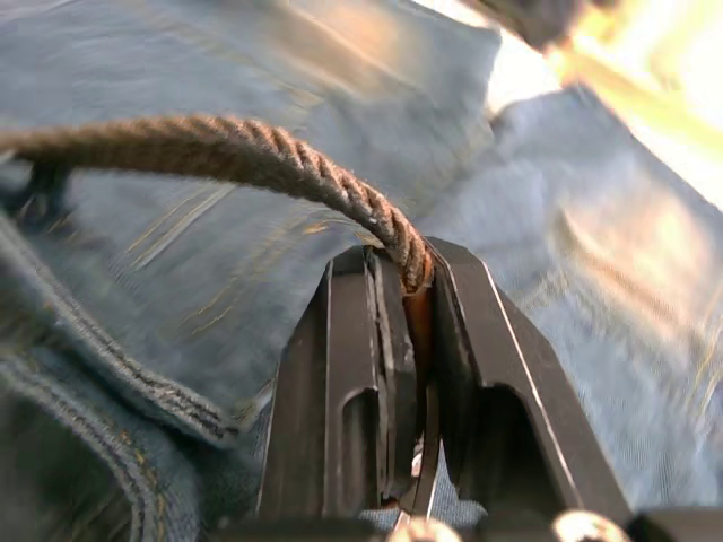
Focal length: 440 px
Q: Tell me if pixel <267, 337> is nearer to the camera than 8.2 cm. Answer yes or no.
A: No
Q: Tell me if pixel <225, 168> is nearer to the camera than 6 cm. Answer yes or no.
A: No
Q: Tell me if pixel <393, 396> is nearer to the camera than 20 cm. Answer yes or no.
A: Yes
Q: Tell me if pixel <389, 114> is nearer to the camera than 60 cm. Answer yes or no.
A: Yes
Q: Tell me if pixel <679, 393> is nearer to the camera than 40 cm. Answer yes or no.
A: Yes
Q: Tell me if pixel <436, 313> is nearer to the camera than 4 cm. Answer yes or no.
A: No
